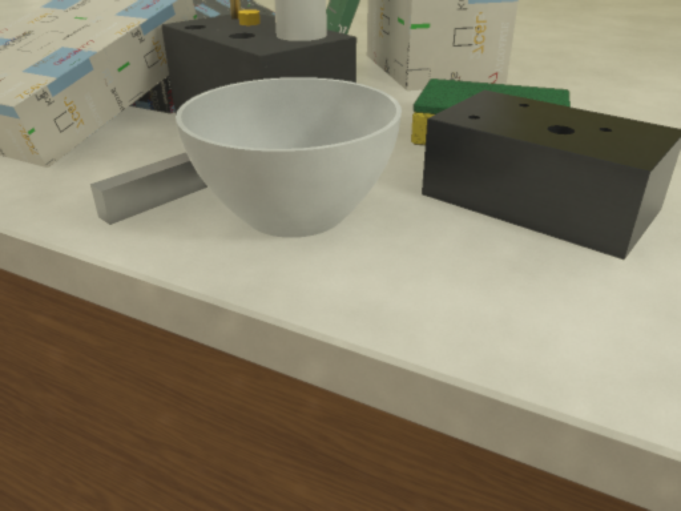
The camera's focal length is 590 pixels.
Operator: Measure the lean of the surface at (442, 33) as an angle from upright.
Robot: about 0 deg
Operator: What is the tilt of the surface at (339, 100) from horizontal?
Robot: about 79 deg
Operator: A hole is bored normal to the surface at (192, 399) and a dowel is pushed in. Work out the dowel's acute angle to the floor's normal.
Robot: about 0 deg
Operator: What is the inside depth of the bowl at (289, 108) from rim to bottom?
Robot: about 2.2in
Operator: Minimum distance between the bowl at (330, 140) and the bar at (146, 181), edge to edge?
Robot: about 0.7in
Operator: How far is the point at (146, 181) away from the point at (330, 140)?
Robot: about 4.1in
